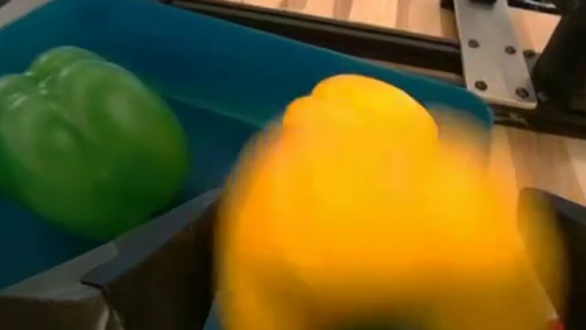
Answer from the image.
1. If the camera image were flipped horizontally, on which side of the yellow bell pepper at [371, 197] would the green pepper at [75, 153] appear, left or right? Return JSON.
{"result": "right"}
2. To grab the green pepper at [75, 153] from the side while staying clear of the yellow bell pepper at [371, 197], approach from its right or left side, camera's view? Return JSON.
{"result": "left"}
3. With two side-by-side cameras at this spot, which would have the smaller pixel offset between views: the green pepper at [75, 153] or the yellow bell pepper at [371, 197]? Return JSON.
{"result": "the green pepper"}
